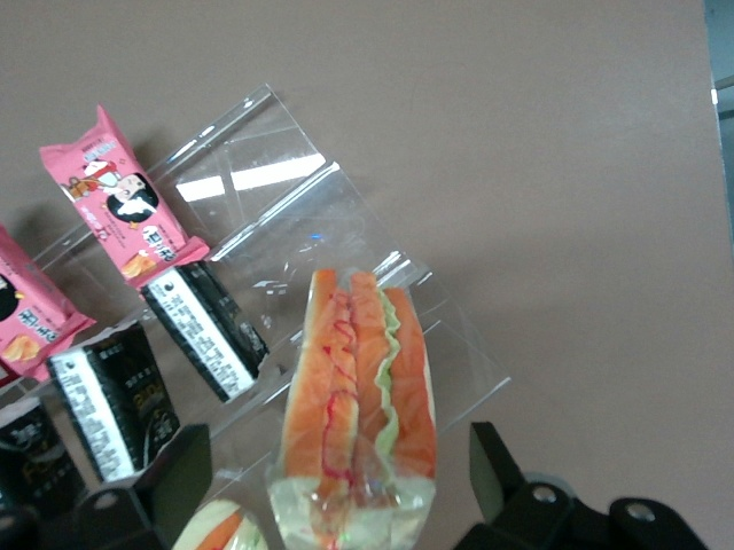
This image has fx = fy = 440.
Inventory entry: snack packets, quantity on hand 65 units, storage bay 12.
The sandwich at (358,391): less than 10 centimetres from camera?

no

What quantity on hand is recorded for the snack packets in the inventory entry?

65 units

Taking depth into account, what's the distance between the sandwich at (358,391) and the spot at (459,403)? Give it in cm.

About 26.3 centimetres, straight-line.

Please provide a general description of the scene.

Several packaged food items are arranged on a clear plastic stand against a plain greyish-brown surface. Pink packets and black packages with white label panels are on the left, and a long sandwich in clear wrapping is near the centre, with part of another wrapped item at the bottom. Two dark gripper fingers are visible along the lower edge.

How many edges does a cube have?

Twelve

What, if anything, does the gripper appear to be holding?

Nothing; its fingers appear open

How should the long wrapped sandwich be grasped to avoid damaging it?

Gently, with light, even pressure

